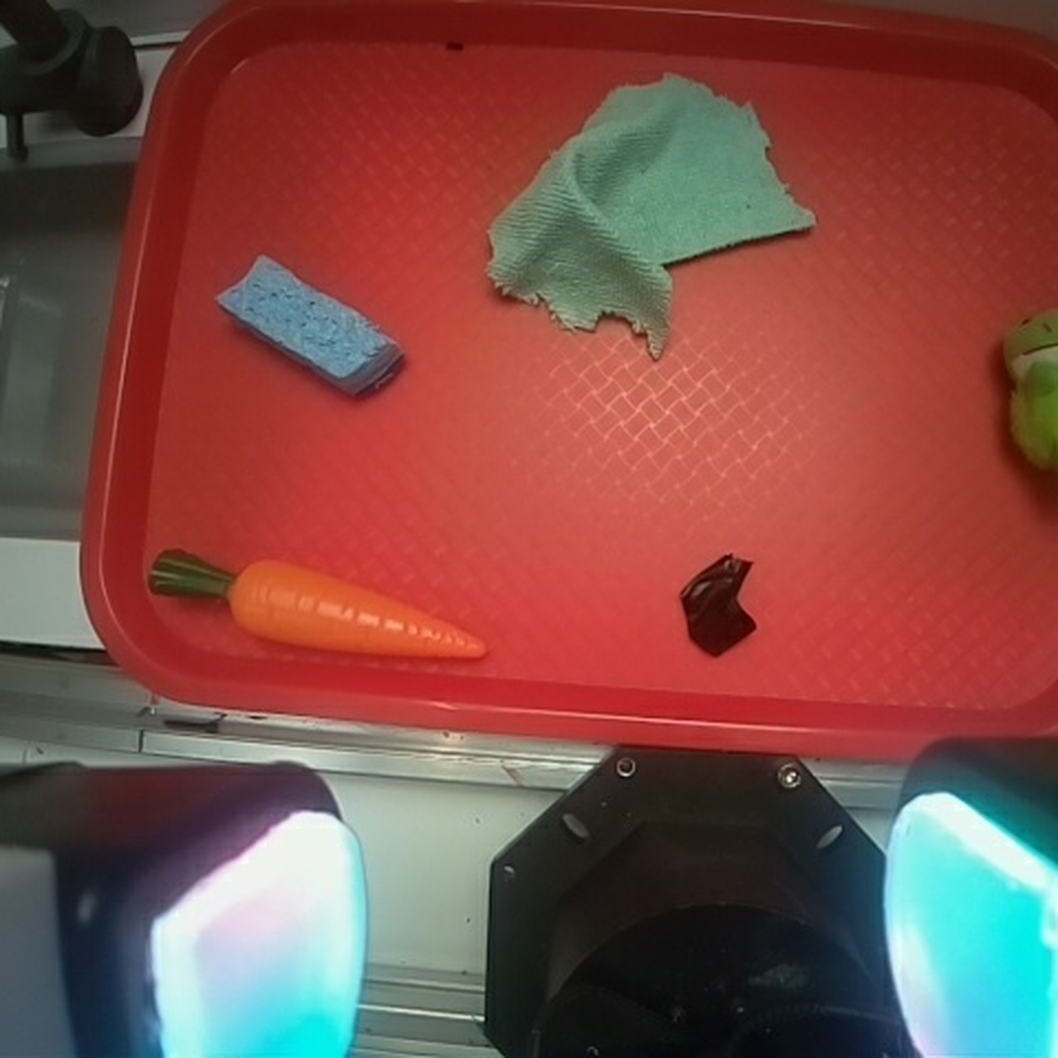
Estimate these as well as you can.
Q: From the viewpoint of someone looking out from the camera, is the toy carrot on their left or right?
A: Left
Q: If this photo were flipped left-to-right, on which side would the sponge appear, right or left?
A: Right
